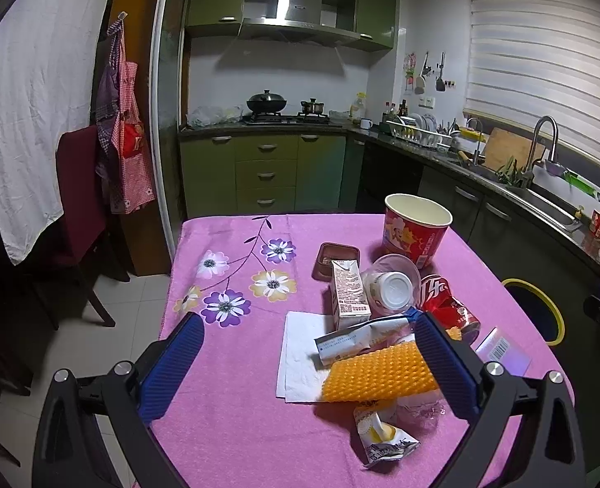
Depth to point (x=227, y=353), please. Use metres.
I'd say 0.283 m.
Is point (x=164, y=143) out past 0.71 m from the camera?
Yes.
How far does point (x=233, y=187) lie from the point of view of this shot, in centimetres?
Depth: 186.0 cm.
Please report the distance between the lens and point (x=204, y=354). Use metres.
It's about 0.278 m away.
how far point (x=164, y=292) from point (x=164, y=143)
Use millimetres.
~878 mm
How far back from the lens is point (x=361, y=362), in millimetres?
Roughly 228 mm from the viewpoint.
